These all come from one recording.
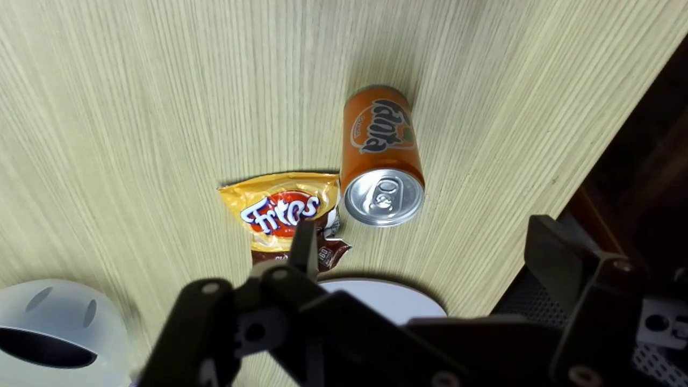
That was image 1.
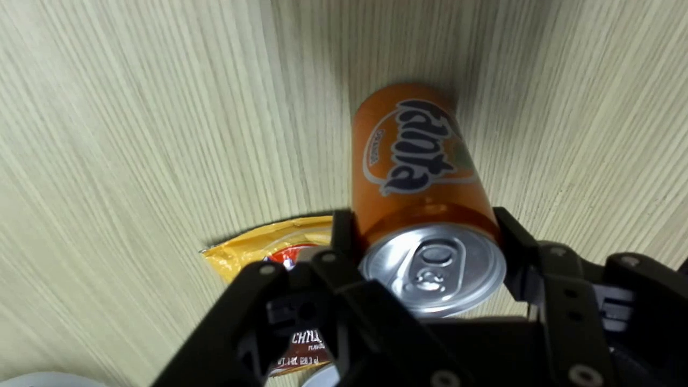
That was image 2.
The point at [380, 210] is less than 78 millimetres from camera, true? No
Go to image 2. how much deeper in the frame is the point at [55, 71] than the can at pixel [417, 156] Around 47 millimetres
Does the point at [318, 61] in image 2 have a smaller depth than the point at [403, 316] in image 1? Yes
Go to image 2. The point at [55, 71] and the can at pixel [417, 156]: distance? Around 190 millimetres
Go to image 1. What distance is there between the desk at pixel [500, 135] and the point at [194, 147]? Around 276 millimetres
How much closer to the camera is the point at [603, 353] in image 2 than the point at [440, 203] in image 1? 332 millimetres
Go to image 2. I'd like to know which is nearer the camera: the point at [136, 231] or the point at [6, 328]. The point at [136, 231]
